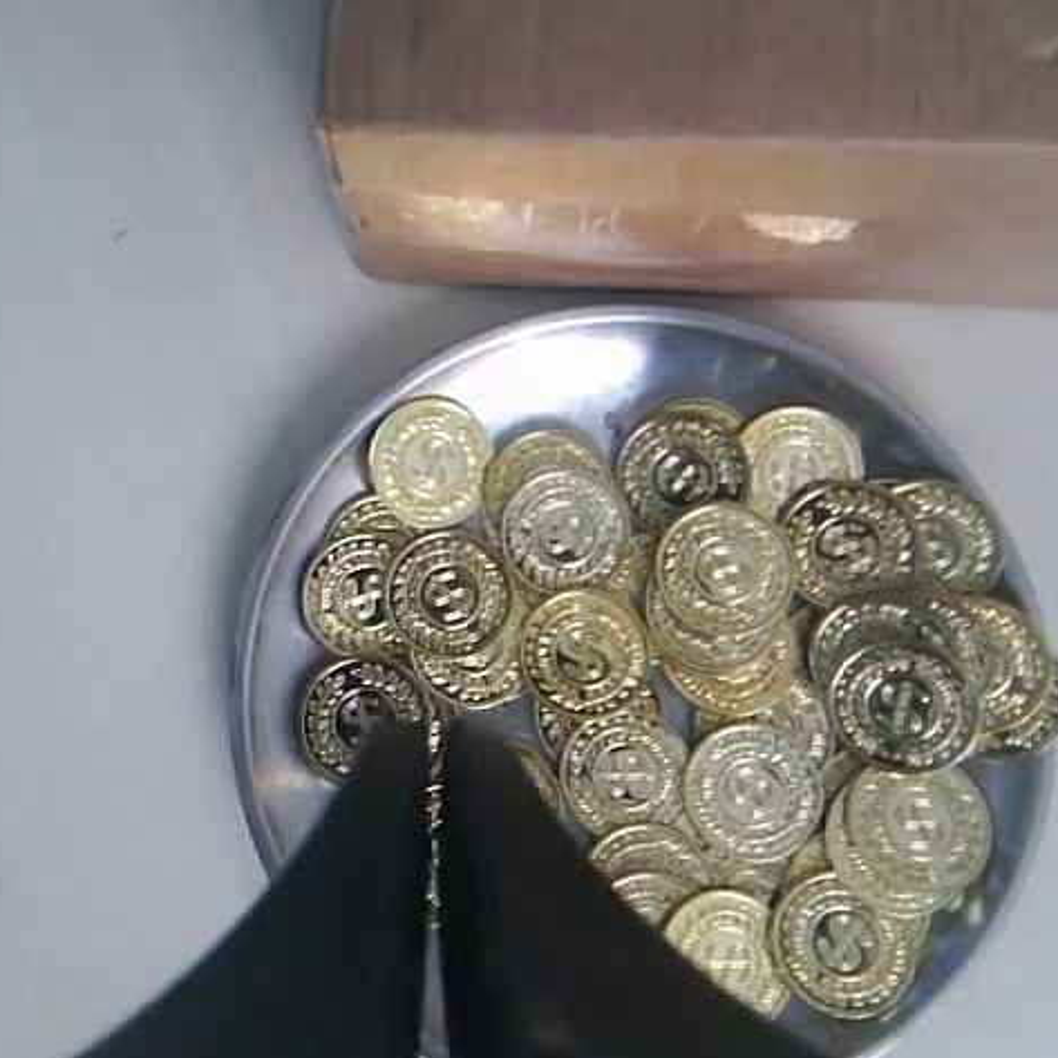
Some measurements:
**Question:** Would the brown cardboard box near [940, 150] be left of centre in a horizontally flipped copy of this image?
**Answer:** yes

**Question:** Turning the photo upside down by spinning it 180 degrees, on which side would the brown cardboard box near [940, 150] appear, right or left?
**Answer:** left

